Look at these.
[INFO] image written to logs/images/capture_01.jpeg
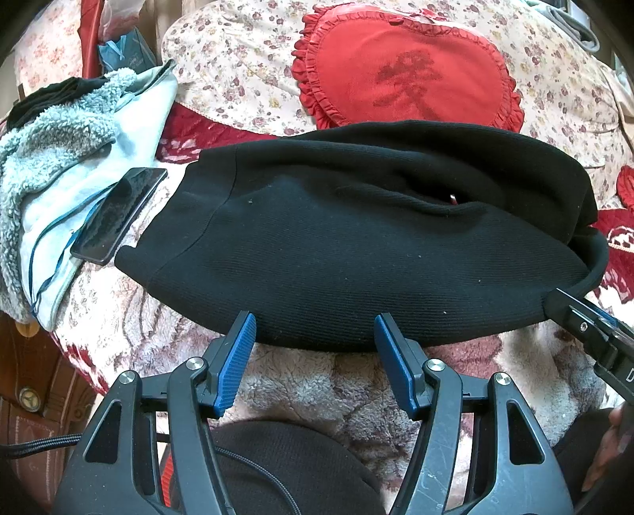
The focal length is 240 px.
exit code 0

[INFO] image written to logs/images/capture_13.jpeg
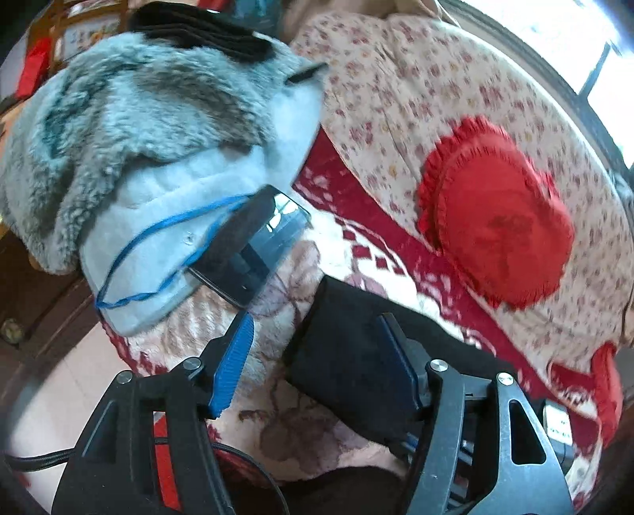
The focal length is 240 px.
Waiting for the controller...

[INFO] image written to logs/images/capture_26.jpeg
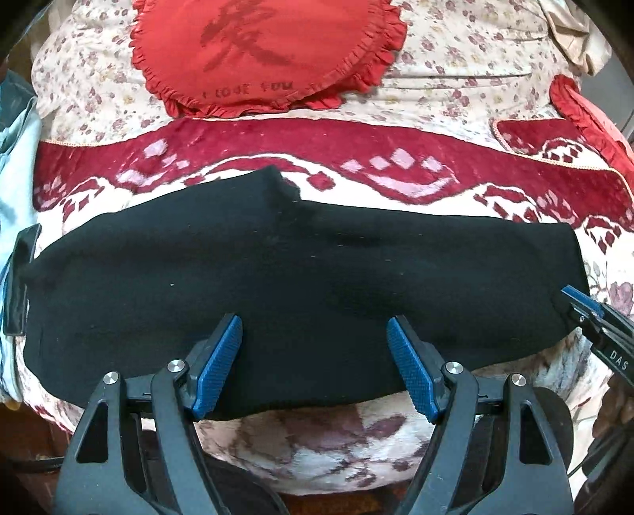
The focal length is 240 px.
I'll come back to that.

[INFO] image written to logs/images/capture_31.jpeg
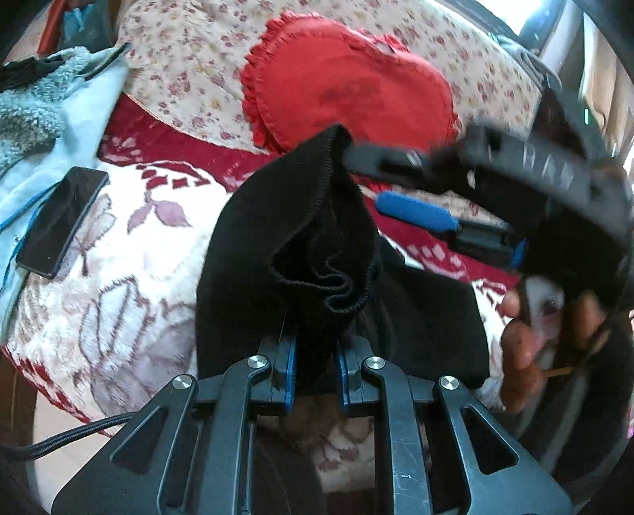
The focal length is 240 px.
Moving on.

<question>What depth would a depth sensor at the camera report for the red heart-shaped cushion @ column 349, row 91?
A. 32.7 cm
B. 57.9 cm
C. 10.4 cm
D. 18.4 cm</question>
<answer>A. 32.7 cm</answer>
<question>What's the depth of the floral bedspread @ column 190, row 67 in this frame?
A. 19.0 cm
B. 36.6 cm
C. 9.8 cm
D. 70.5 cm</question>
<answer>B. 36.6 cm</answer>
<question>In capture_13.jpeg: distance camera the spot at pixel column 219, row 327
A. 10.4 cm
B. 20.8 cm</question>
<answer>B. 20.8 cm</answer>
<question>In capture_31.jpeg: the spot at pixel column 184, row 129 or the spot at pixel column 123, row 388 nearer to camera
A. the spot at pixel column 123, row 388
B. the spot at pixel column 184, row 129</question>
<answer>A. the spot at pixel column 123, row 388</answer>
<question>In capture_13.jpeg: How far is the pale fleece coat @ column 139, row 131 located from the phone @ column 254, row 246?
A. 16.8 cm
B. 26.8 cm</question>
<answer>A. 16.8 cm</answer>
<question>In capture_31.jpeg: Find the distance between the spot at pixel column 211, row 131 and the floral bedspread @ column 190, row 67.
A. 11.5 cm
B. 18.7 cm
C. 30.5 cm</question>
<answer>B. 18.7 cm</answer>
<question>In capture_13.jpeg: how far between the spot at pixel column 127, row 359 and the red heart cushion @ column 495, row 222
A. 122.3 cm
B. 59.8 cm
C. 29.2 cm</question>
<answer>B. 59.8 cm</answer>
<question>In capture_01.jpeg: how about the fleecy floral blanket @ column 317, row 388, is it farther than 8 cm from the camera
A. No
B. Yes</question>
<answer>B. Yes</answer>
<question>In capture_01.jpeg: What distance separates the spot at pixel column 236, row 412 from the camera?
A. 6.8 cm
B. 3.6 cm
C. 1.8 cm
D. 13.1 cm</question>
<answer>D. 13.1 cm</answer>
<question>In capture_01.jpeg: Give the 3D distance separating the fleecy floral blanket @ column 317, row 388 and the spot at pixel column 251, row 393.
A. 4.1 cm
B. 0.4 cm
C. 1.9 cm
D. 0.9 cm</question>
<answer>A. 4.1 cm</answer>
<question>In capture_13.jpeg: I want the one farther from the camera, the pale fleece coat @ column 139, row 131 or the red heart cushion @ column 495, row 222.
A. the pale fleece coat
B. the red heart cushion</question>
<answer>B. the red heart cushion</answer>
